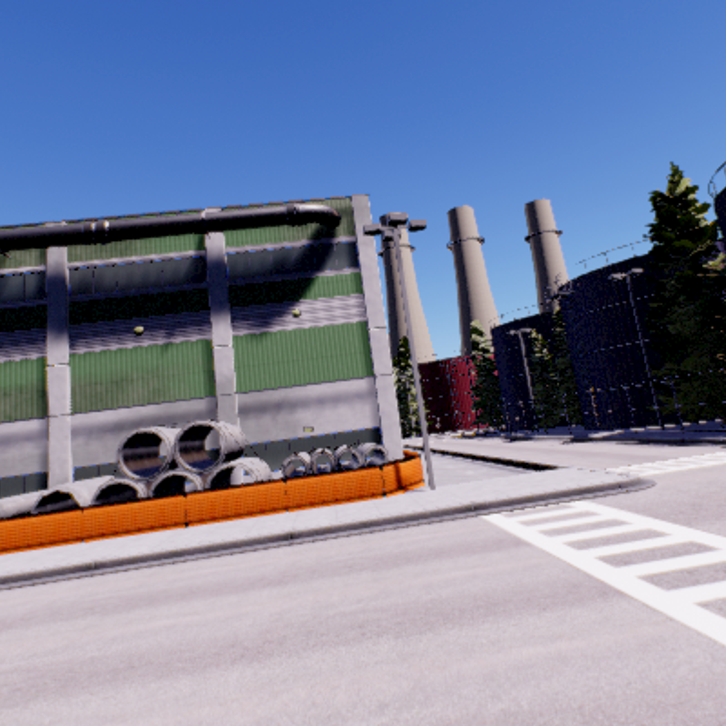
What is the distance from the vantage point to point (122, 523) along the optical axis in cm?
2000

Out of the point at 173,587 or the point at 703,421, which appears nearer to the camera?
the point at 173,587

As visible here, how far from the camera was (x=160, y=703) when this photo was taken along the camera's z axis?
7.01 meters

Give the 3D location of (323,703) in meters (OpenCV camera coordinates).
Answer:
(-0.40, 3.45, 6.40)

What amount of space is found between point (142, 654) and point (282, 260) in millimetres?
24208

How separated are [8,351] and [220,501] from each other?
16.6 metres

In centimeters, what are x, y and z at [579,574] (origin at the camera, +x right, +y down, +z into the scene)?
(344, 329, 952)

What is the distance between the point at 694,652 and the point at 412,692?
293 cm

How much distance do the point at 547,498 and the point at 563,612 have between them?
9.01 metres

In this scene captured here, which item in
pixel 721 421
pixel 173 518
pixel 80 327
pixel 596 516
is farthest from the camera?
pixel 721 421

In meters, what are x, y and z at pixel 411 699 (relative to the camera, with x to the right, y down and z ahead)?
(0.49, 3.31, 6.19)

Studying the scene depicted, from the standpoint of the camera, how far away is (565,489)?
1669 cm

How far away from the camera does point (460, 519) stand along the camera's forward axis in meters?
15.9

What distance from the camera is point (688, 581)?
332 inches

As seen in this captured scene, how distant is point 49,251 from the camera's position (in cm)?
2987

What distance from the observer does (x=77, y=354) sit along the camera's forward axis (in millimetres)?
29595

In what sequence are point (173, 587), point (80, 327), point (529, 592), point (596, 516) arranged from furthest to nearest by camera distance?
1. point (80, 327)
2. point (596, 516)
3. point (173, 587)
4. point (529, 592)

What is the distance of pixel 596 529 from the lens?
493 inches

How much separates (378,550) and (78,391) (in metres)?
21.7

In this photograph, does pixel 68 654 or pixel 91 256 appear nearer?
pixel 68 654

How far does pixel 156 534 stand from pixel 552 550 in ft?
43.1

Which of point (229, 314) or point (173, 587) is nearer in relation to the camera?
point (173, 587)

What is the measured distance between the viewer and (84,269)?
99.1ft
